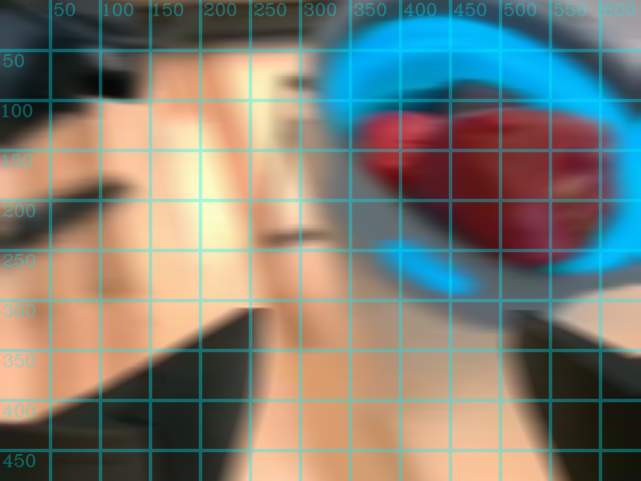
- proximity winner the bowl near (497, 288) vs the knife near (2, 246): the bowl
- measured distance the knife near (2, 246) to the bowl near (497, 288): 0.37m
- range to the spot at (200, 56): 0.55m
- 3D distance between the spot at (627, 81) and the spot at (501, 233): 0.16m
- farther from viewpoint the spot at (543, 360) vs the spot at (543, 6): the spot at (543, 6)
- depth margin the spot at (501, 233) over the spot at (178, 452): 0.11m
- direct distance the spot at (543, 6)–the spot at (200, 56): 0.38m
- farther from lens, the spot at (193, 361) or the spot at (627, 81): the spot at (627, 81)
